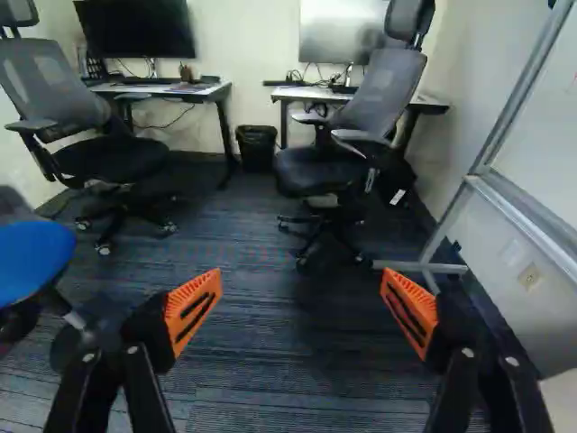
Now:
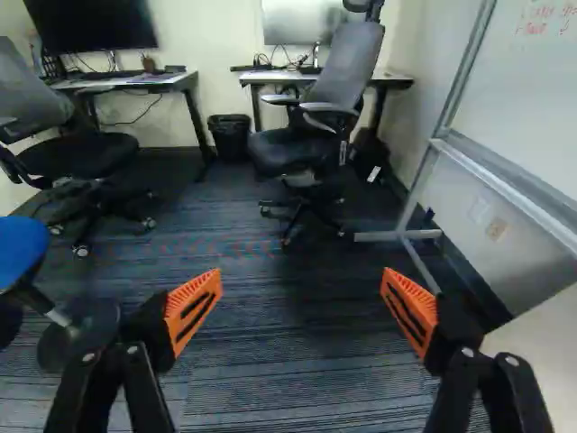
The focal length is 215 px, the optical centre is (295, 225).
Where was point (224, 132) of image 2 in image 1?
[251, 142]
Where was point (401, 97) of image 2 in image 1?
[434, 122]
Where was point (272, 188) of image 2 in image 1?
[293, 203]
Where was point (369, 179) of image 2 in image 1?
[392, 202]
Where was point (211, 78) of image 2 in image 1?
[243, 90]
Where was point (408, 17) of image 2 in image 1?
[448, 42]
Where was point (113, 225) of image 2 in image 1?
[136, 225]
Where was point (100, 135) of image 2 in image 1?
[133, 139]
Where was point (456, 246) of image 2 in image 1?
[483, 287]
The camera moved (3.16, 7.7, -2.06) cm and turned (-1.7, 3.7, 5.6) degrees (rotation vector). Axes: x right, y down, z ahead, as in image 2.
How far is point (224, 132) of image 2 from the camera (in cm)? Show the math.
Match in image 1: (251, 142)
Lens distortion: small
With the camera's turn undone = (251, 142) rotated by (1.7, -3.7, -5.6) degrees = (227, 139)
Shift in y = 139 - 132 = 7 px, too small to triangulate
Depth by eye ~ 195.7 cm
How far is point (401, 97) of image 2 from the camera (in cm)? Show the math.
Match in image 1: (434, 122)
Lens distortion: small
With the camera's turn undone = (434, 122) rotated by (1.7, -3.7, -5.6) degrees = (406, 106)
Shift in y = 106 - 97 = 9 px, too small to triangulate
Depth by eye ~ 170.4 cm
